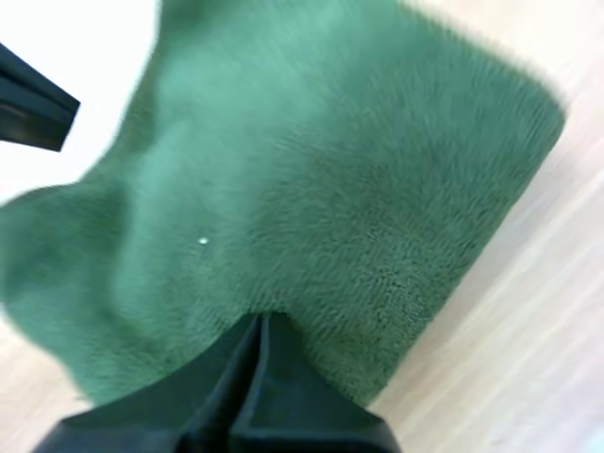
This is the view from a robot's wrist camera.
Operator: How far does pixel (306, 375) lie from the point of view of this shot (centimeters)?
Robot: Roughly 7.6 cm.
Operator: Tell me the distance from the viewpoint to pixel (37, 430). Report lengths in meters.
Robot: Depth: 0.169 m.
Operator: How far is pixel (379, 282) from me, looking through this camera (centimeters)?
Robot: 11.5 cm or so.
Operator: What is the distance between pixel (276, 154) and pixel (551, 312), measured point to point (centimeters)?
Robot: Best guess: 10.8 cm.
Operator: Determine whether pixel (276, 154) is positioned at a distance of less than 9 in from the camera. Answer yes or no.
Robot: yes
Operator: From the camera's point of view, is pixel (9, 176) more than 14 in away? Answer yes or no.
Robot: no
